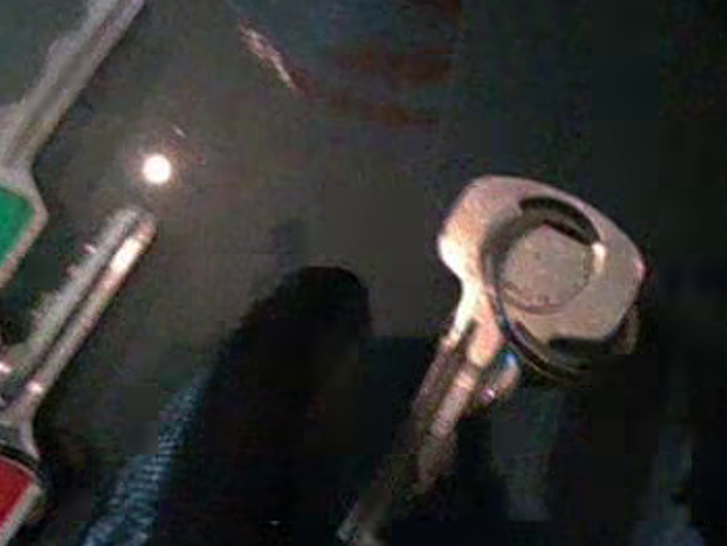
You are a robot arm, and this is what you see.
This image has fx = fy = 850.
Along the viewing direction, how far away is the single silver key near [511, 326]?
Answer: 4.1in
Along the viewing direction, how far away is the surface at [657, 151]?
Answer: 5.0in
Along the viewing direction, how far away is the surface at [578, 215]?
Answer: 4.2in
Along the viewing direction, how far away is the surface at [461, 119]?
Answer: 5.0in
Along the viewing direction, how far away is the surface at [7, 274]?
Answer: 4.8in
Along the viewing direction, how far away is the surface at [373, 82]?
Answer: 5.1in
